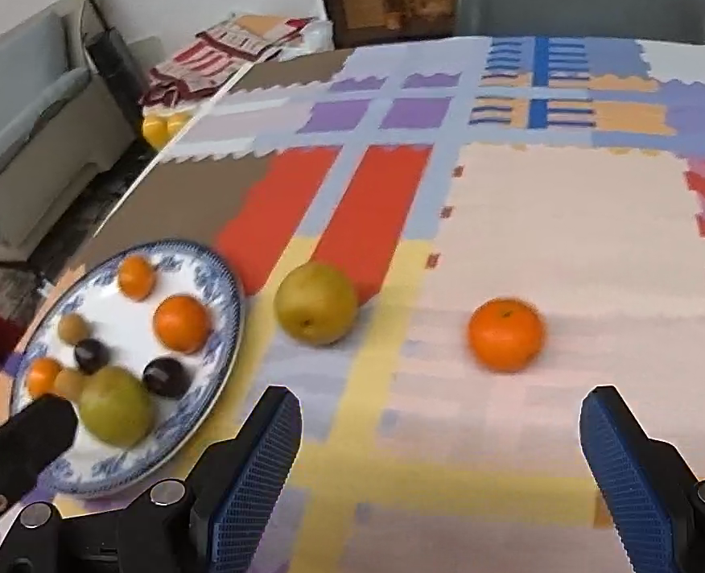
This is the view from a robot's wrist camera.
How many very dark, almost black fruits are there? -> Two
Does point column 301, row 24 fall at a range of less than 62 cm from the camera? -> No.
The blue-and-white plate near column 228, row 296 vs the loose orange near column 506, row 335: how much deeper into the scene is the first? Report lengths in cm. Answer in a sentence. -> Taking the loose orange near column 506, row 335 as the reference, the blue-and-white plate near column 228, row 296 is farther away by 9.6 cm.
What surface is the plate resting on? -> A table with a multicoloured cloth
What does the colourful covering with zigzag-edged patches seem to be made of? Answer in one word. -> Fabric
